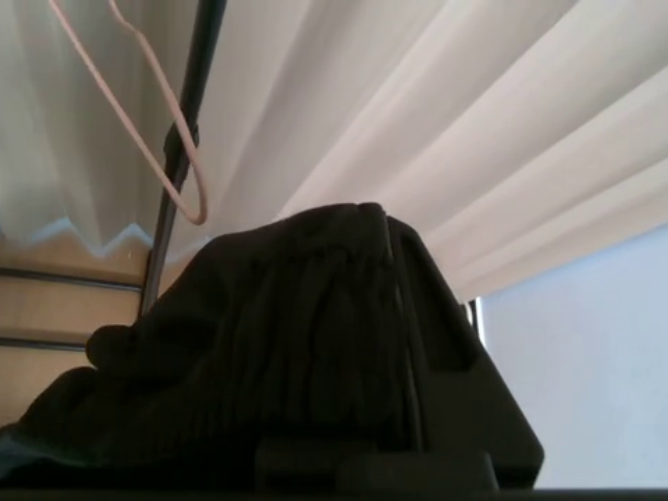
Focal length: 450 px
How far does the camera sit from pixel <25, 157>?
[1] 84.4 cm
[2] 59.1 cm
1
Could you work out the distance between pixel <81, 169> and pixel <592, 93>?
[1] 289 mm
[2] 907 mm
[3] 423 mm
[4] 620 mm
2
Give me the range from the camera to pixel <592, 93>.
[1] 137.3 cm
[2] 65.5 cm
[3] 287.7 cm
2
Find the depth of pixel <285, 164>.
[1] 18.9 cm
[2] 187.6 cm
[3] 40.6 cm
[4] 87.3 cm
4
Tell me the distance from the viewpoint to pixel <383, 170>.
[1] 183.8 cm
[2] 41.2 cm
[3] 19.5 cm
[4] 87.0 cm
4
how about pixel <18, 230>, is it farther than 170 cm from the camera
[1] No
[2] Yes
1
